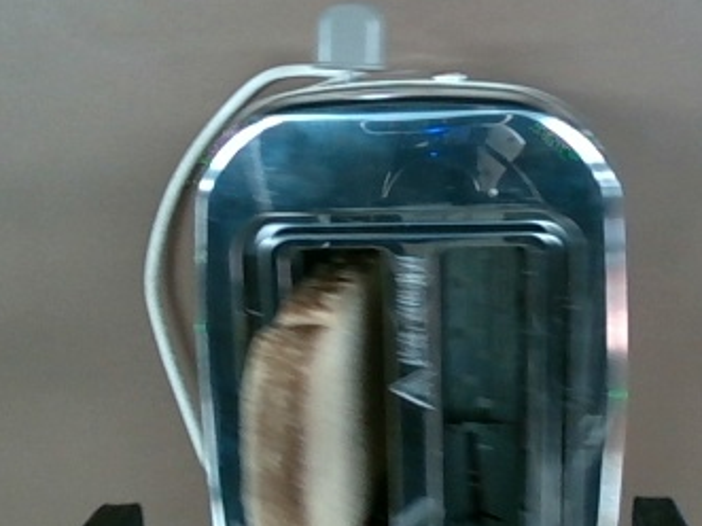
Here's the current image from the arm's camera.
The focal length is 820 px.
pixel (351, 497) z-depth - 30 centimeters
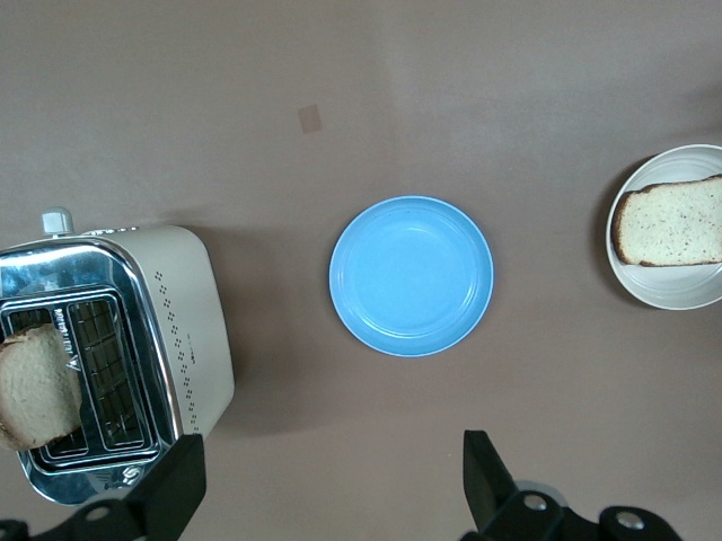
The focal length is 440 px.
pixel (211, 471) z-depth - 60 centimeters
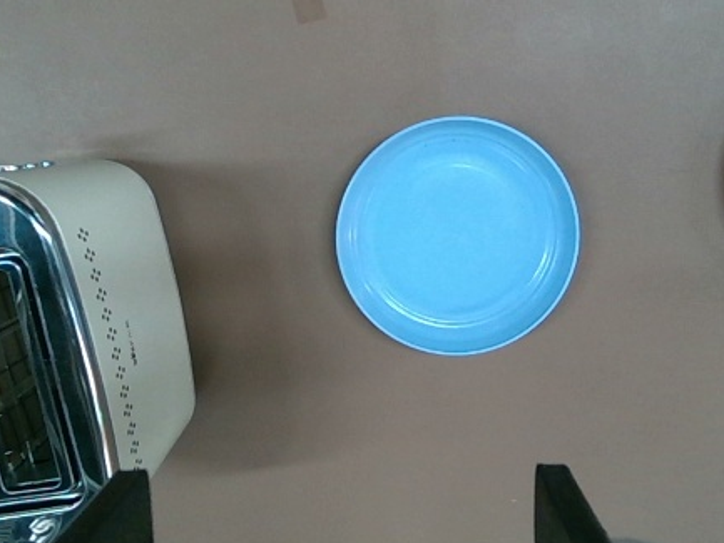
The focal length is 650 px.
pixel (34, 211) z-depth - 37 centimeters
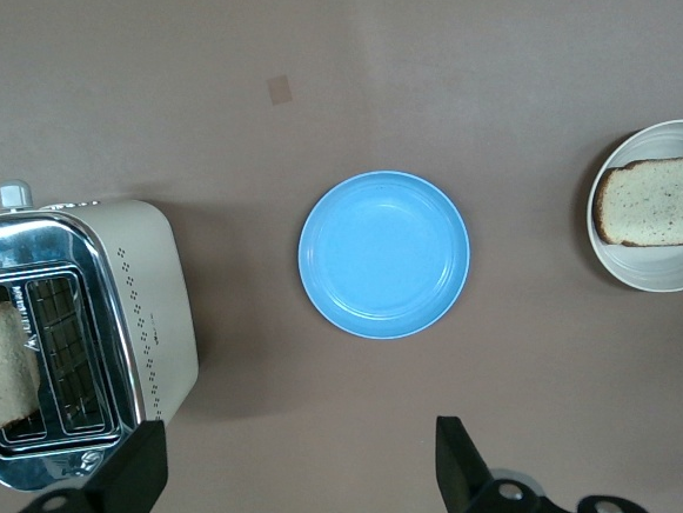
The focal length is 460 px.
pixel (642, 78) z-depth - 52 centimeters
